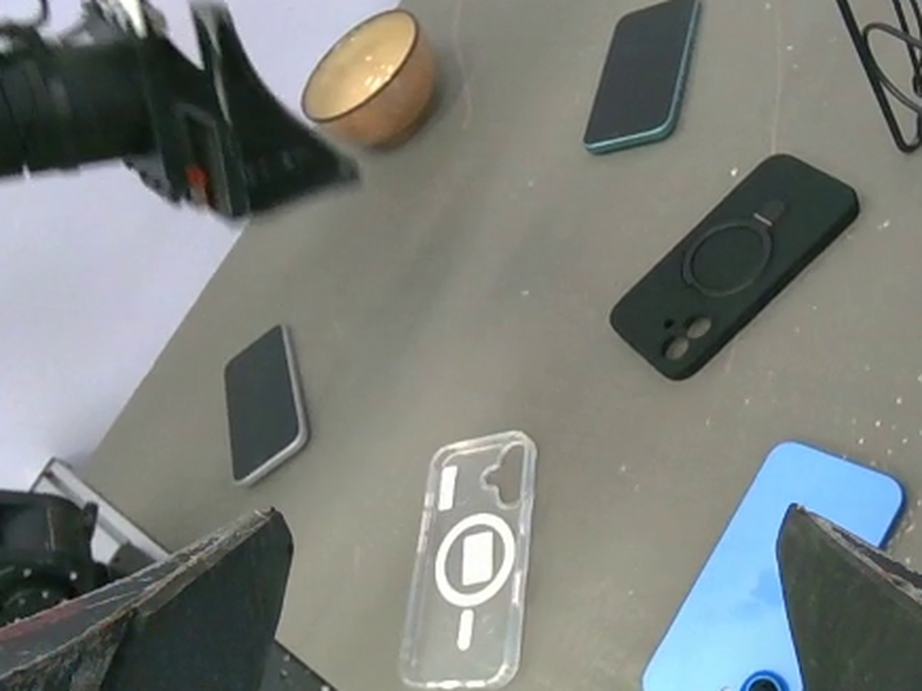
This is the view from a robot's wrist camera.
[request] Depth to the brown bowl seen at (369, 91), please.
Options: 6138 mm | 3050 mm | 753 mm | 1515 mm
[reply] 753 mm
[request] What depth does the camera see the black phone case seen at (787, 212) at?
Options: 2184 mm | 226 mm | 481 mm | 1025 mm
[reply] 481 mm
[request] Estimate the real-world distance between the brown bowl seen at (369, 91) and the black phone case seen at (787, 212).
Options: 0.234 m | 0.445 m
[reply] 0.445 m
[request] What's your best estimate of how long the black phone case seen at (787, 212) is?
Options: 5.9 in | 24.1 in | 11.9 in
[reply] 5.9 in
